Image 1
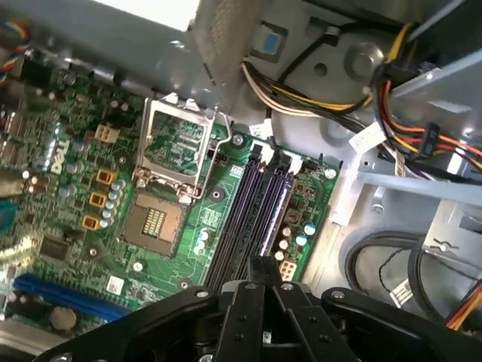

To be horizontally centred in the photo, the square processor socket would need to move right.
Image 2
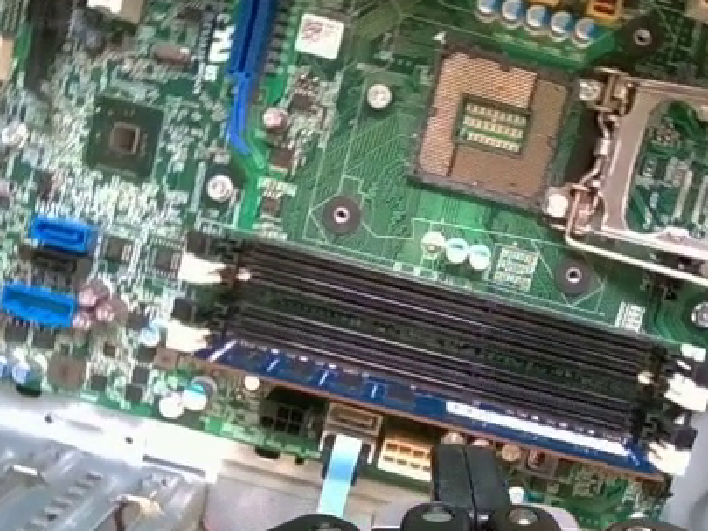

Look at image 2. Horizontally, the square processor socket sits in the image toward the right.
